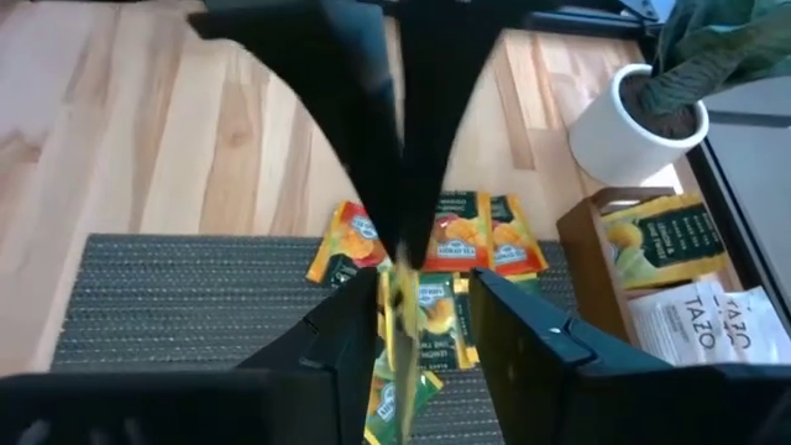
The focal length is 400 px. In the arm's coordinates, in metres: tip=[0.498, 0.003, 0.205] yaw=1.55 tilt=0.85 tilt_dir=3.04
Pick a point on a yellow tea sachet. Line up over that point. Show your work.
Yellow tea sachet: at (665, 245)
Where the gripper would land: (379, 379)
Offset right in the picture ≈ 0.224 m
Offset up in the picture ≈ 0.098 m
Picture right, in the arm's axes = (cos(yaw), sin(yaw)) = (cos(1.55), sin(1.55)) = (0.021, 1.000)
Picture up, in the arm's axes = (-sin(yaw), cos(yaw)) = (-1.000, 0.021)
Move = offset right × picture right + offset up × picture up = 0.224 × (0.021, 1.000) + 0.098 × (-1.000, 0.021) = (-0.093, 0.226) m
Goal = tip + move = (0.498, 0.003) + (-0.093, 0.226) = (0.405, 0.229) m
Distance to move = √((-0.093)² + 0.226²) = 0.244 m
Lined up before the move (within 0.02 m)? 0.244 ≥ 0.02, so no
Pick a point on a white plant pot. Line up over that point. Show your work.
White plant pot: at (622, 153)
Where the gripper would land: (379, 379)
Offset right in the picture ≈ 0.216 m
Offset up in the picture ≈ 0.192 m
Picture right, in the arm's axes = (cos(yaw), sin(yaw)) = (cos(1.55), sin(1.55)) = (0.021, 1.000)
Picture up, in the arm's axes = (-sin(yaw), cos(yaw)) = (-1.000, 0.021)
Move = offset right × picture right + offset up × picture up = 0.216 × (0.021, 1.000) + 0.192 × (-1.000, 0.021) = (-0.187, 0.220) m
Goal = tip + move = (0.498, 0.003) + (-0.187, 0.220) = (0.311, 0.223) m
Distance to move = √((-0.187)² + 0.220²) = 0.289 m
Lined up before the move (within 0.02 m)? 0.289 ≥ 0.02, so no
